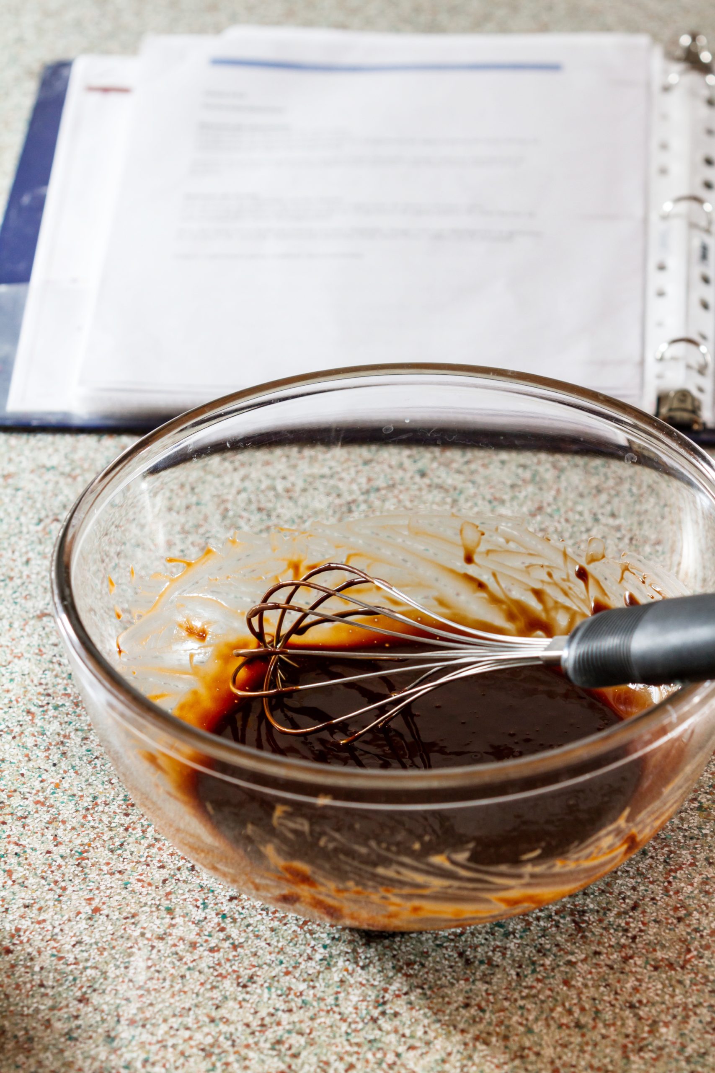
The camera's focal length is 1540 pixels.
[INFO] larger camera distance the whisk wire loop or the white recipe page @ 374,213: The white recipe page.
